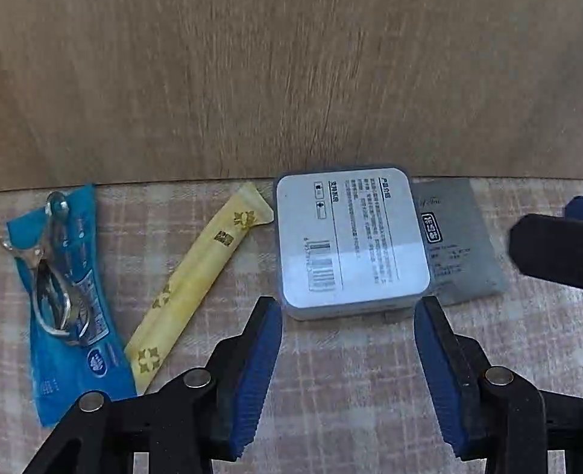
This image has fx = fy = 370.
Where in the image can you see a grey sachet? Answer 'NOT_FOUND' if you can't see it.
(x=454, y=249)
Find the yellow stick packet and give the pixel. Answer 'NOT_FOUND' if you can't see it.
(x=198, y=283)
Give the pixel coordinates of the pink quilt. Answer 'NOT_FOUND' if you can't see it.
NOT_FOUND
Where in the image can you see a white flat tin? Answer 'NOT_FOUND' if you can't see it.
(x=349, y=243)
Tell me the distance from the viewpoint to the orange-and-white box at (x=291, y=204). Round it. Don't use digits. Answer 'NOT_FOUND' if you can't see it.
NOT_FOUND
